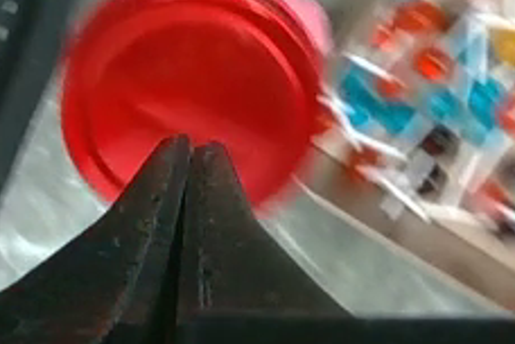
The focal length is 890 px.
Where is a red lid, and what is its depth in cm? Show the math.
Position in the image: (197, 55)
Edges: (65, 79), (317, 91)
Size in pixels = √((317 - 65)² + (91 - 79)²) = 252 px
Real size ≈ 5.9 cm
Depth = focal length × real size / size in pixels = 890 × 5.9 / 252 = 20.8 cm
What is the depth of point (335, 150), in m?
0.338
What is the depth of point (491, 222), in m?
0.349
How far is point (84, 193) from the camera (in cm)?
36.0
